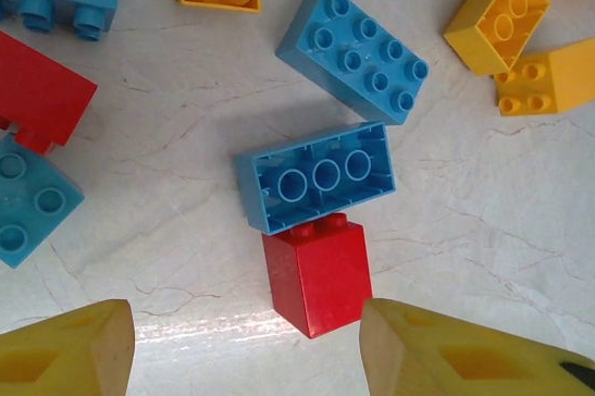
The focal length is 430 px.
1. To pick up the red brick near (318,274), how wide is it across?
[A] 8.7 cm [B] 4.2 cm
[B] 4.2 cm
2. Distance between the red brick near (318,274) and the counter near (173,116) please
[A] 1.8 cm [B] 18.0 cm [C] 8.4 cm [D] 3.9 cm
[C] 8.4 cm
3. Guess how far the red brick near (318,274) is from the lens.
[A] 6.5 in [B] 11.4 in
[A] 6.5 in
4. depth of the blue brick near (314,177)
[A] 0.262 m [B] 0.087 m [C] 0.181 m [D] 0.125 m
[C] 0.181 m
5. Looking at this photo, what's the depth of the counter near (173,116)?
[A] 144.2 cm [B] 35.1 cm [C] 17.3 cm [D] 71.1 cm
[C] 17.3 cm
